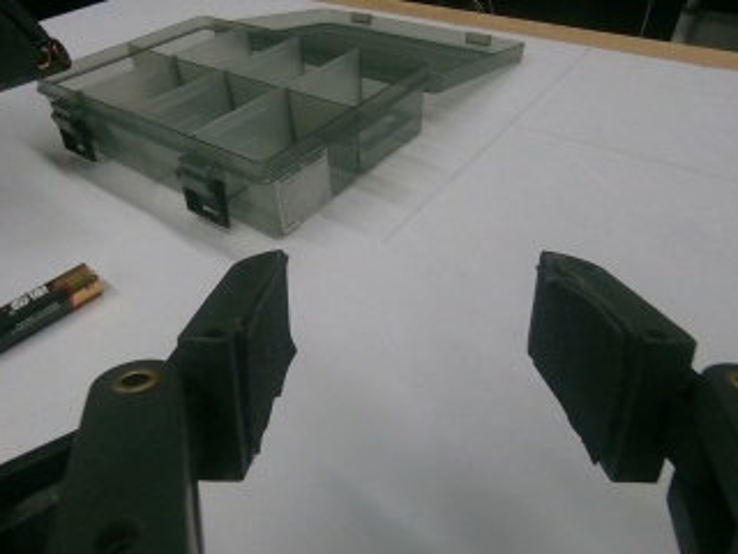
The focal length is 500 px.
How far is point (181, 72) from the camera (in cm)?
30.8
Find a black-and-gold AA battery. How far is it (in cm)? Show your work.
Position in the image: (61, 294)
Endpoints: (23, 293), (43, 327)
Size in the image = √((43 - 23)² + (327 - 293)²) = 39 px
Actual size ≈ 1.5 cm
Distance = focal length · actual size / size in the image = 500 · 1.5 / 39 = 19.2 cm
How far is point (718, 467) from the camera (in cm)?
6.1
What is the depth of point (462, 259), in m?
0.220
